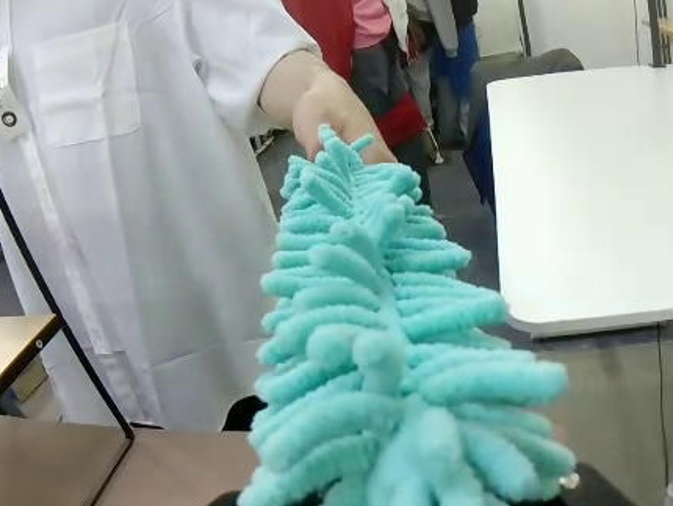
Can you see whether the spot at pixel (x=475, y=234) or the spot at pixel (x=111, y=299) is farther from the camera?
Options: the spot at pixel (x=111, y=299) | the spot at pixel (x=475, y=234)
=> the spot at pixel (x=475, y=234)
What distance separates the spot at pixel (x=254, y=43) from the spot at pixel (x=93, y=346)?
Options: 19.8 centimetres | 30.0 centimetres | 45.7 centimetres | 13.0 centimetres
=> 45.7 centimetres
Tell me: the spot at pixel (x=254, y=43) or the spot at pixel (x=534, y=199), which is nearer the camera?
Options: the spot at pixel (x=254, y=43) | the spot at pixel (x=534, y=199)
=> the spot at pixel (x=254, y=43)
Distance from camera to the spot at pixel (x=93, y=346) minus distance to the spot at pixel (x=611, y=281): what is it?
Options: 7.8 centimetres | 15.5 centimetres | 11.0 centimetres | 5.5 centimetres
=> 15.5 centimetres
